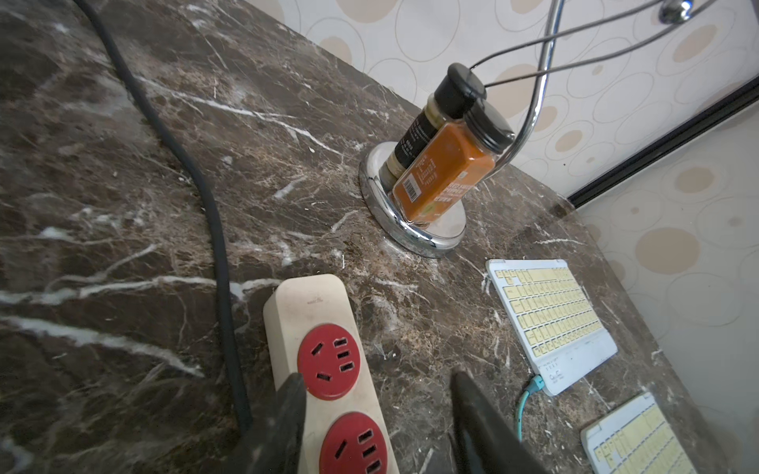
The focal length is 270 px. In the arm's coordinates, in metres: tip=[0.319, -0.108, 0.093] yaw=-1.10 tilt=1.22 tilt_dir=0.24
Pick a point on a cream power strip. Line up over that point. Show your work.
Cream power strip: at (312, 331)
Where the gripper would land: (316, 409)
Error right in the picture ~ -0.008 m
Error up in the picture ~ 0.034 m
Picture right, in the arm's axes = (cos(yaw), sin(yaw)) = (cos(-1.10), sin(-1.10)) = (0.454, -0.891)
Picture up, in the arm's axes = (-sin(yaw), cos(yaw)) = (0.891, 0.454)
Move = error right * picture right + error up * picture up = -0.008 * (0.454, -0.891) + 0.034 * (0.891, 0.454) = (0.027, 0.023) m
Target = tip + move = (0.319, -0.108) + (0.027, 0.023) = (0.346, -0.085) m
Distance to move = sqrt(0.027**2 + 0.023**2) = 0.035 m
Lined up to begin with (within 0.02 m)? 0.035 >= 0.02, so no
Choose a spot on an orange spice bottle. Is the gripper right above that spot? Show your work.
Orange spice bottle: at (454, 162)
Where the gripper would land: (316, 409)
Error right in the picture ~ 0.065 m
Error up in the picture ~ 0.153 m
Picture right, in the arm's axes = (cos(yaw), sin(yaw)) = (cos(-1.10), sin(-1.10)) = (0.454, -0.891)
Picture up, in the arm's axes = (-sin(yaw), cos(yaw)) = (0.891, 0.454)
Move = error right * picture right + error up * picture up = 0.065 * (0.454, -0.891) + 0.153 * (0.891, 0.454) = (0.166, 0.012) m
Target = tip + move = (0.319, -0.108) + (0.166, 0.012) = (0.485, -0.096) m
Distance to move = sqrt(0.166**2 + 0.012**2) = 0.166 m
Lined up (within 0.02 m)? 0.166 >= 0.02, so no
